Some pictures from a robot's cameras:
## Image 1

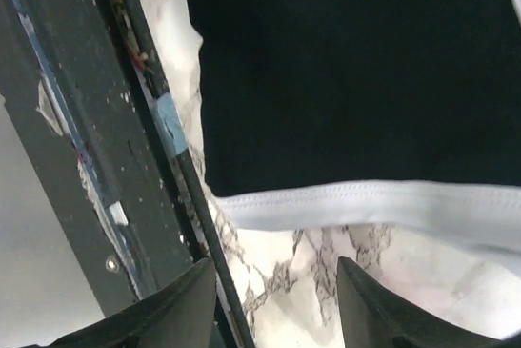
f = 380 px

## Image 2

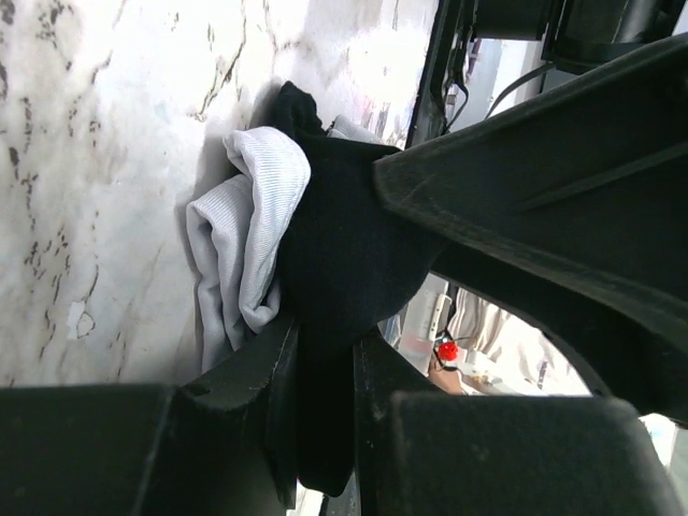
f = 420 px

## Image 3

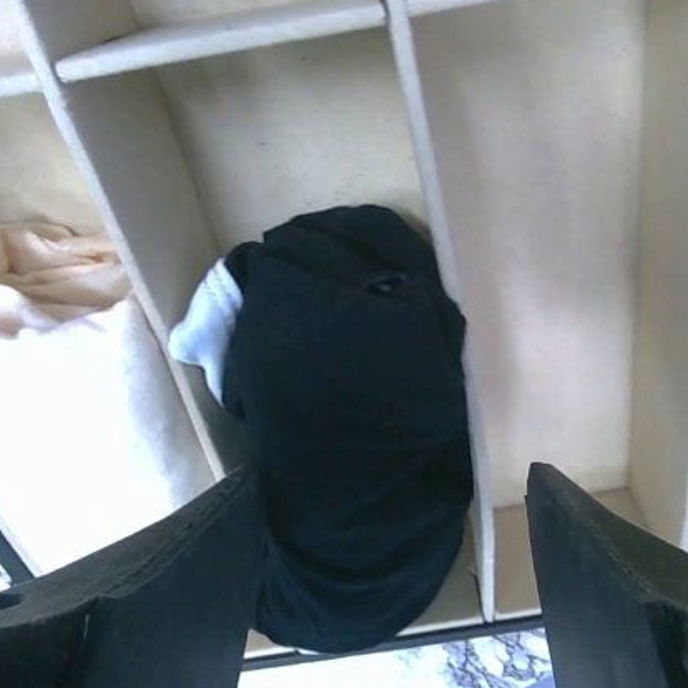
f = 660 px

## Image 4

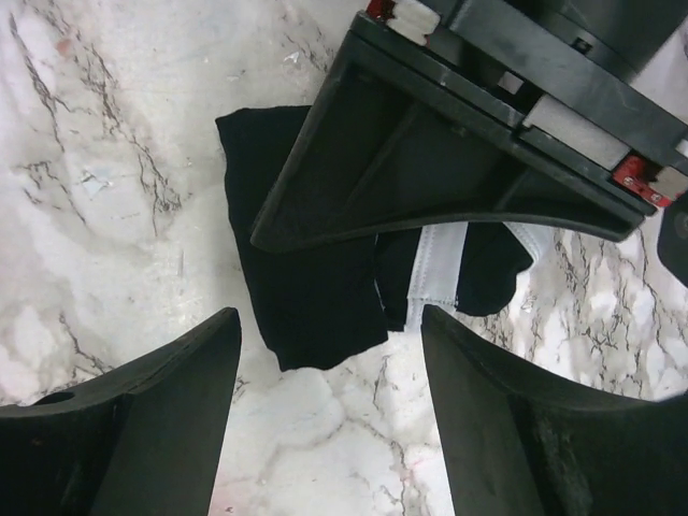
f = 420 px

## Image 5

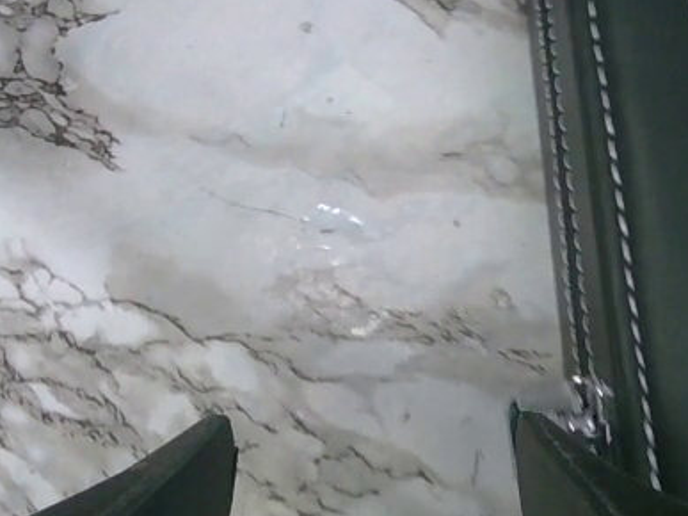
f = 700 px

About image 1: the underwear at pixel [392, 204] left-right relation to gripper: right
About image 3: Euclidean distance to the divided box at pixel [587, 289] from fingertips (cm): 8
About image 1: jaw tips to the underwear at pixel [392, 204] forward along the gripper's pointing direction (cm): 2
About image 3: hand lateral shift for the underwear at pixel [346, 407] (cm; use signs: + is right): -1
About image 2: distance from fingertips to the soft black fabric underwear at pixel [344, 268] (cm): 4
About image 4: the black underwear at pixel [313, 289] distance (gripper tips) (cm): 3
